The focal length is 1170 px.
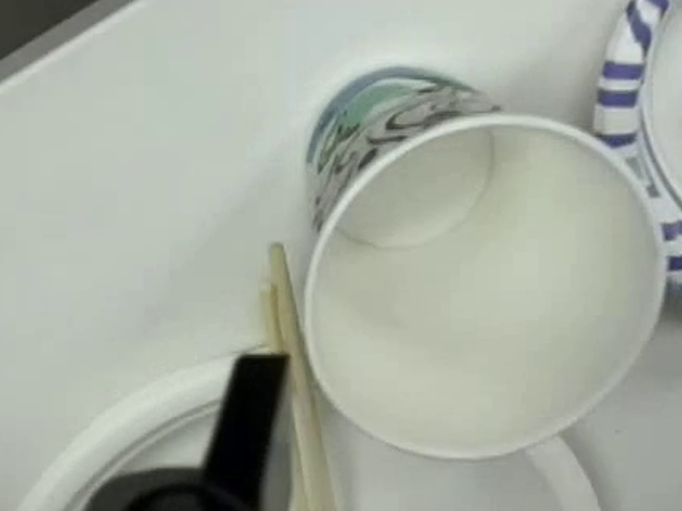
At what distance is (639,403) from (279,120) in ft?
0.573

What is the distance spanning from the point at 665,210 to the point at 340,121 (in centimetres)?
11.2

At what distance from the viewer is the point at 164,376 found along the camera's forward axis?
0.397m

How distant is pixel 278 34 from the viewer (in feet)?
1.176

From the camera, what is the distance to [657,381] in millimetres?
428

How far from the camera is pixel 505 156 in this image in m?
0.370

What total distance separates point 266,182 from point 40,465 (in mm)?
127

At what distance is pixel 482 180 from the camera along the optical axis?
0.386 metres

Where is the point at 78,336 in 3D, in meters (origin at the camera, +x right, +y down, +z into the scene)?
(-0.086, 0.027, 0.387)

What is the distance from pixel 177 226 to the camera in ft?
1.237

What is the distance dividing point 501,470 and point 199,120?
17.0 cm

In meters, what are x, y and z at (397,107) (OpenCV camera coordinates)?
(0.016, -0.041, 0.326)

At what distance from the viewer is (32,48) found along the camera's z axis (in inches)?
14.28

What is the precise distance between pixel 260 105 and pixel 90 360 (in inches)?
4.07

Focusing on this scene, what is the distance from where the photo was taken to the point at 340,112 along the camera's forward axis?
35.9 centimetres

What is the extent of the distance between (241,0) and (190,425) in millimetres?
144

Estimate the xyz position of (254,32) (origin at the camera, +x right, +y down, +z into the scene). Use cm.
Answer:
(-2.6, -6.8, 35.7)

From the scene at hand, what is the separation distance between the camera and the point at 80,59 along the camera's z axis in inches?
13.91
